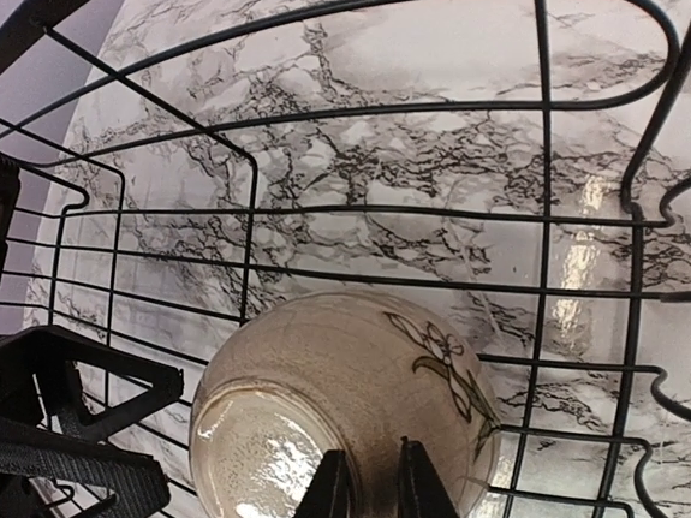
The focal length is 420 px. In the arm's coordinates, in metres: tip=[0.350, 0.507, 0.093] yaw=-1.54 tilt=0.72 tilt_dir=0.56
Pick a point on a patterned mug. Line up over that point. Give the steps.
Patterned mug: at (352, 371)
Where the gripper would land: (367, 465)
Error right in the image ~ -0.005 m
Error up in the image ~ 0.023 m
Image right, in the arm's axes = (cos(yaw), sin(yaw)) = (cos(-1.54), sin(-1.54)) = (0.031, -1.000)
Image up, in the arm's axes = (-sin(yaw), cos(yaw)) = (1.000, 0.031)
Move = error right * image right + error up * image up = -0.005 * (0.031, -1.000) + 0.023 * (1.000, 0.031) = (0.023, 0.006) m
New position = tip + move = (0.350, 0.507) + (0.023, 0.006) = (0.373, 0.513) m
Distance to move = sqrt(0.023**2 + 0.006**2) = 0.024 m
Lined up before the move (within 0.02 m)? 0.024 >= 0.02, so no
